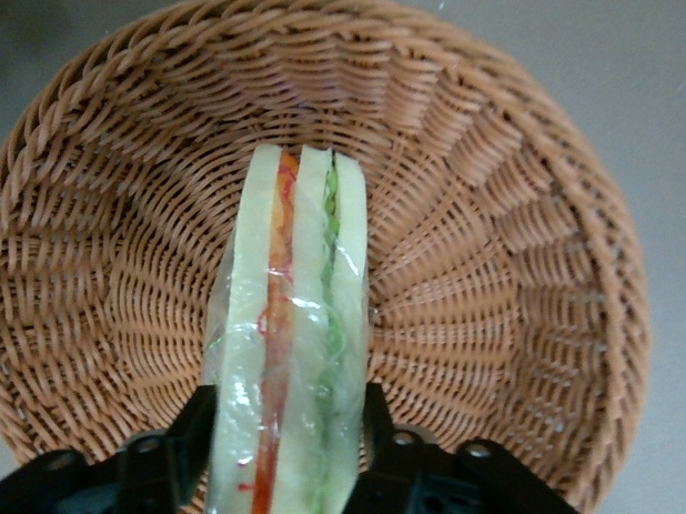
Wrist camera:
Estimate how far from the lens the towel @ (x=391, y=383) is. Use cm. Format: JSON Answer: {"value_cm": null}
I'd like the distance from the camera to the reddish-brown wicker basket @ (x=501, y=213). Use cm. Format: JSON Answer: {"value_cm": 19.3}
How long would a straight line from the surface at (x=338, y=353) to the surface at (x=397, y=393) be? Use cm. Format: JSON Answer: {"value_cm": 9.0}
